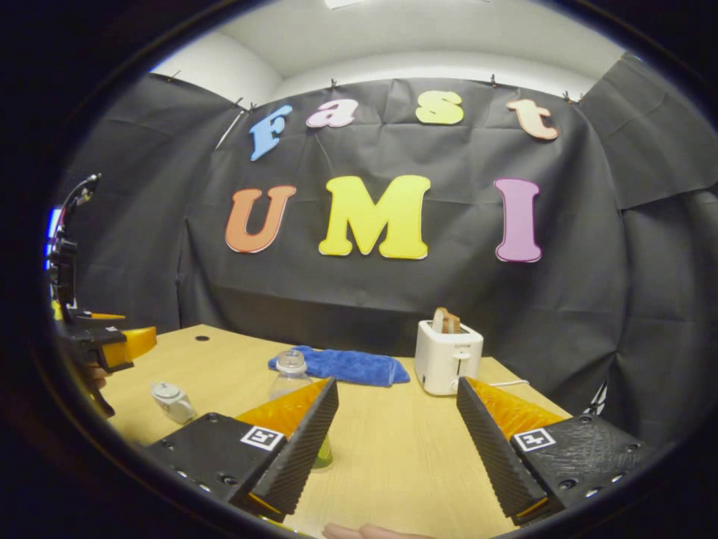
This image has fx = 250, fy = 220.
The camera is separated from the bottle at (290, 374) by 22 centimeters.
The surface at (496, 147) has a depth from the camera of 67 centimeters.
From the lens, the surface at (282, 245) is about 85 centimeters away.
